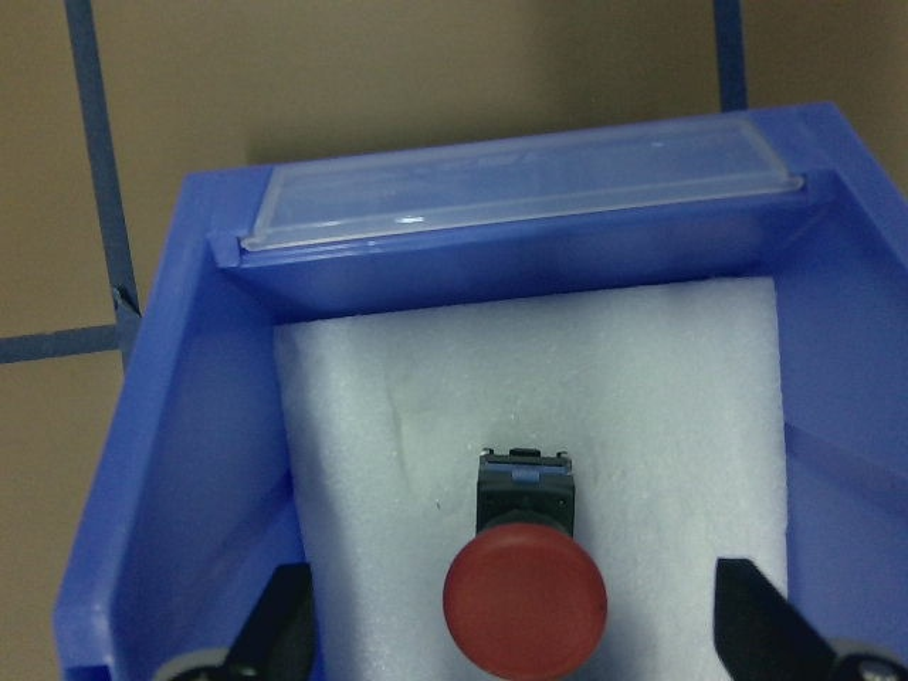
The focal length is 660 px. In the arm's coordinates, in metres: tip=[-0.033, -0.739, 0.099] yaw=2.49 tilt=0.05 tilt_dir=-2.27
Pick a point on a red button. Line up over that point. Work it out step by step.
Red button: pixel (525, 602)
Spot straight below the gripper: (508, 578)
Error right in the image ≈ 0.003 m
Error up in the image ≈ -0.002 m
Image right, in the arm's axes = (cos(yaw), sin(yaw)) = (cos(2.49), sin(2.49)) = (-0.795, 0.606)
Image up, in the arm's axes = (-sin(yaw), cos(yaw)) = (-0.606, -0.795)
Move = error right · image right + error up · image up = 0.003 · (-0.795, 0.606) + (-0.002) · (-0.606, -0.795) = (-0.001, 0.003) m
Goal = tip + move = (-0.033, -0.739) + (-0.001, 0.003) = (-0.034, -0.736) m
Distance to move = √((-0.001)² + 0.003²) = 0.003 m
Lined up before moving (within 0.02 m)? 0.003 < 0.02, so yes
